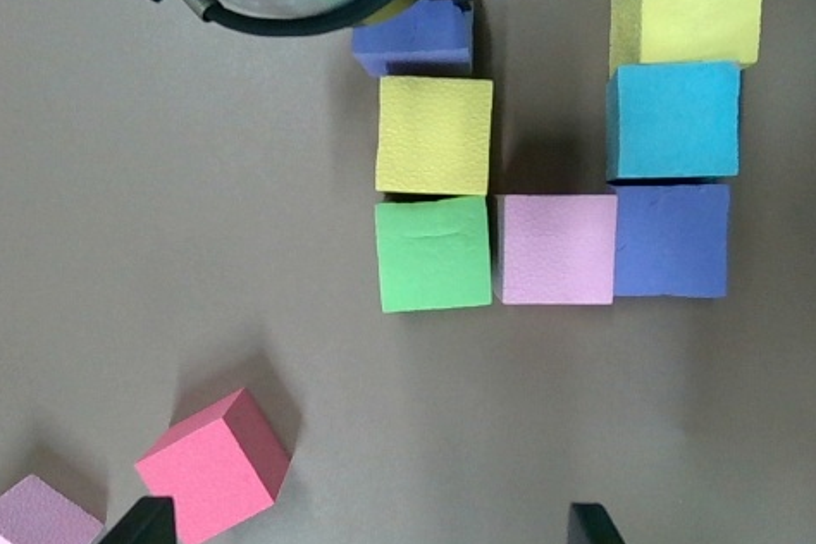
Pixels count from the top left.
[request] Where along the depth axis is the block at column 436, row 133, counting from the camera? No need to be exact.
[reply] The depth is 0.35 m.
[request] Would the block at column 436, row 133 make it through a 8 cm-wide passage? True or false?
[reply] true
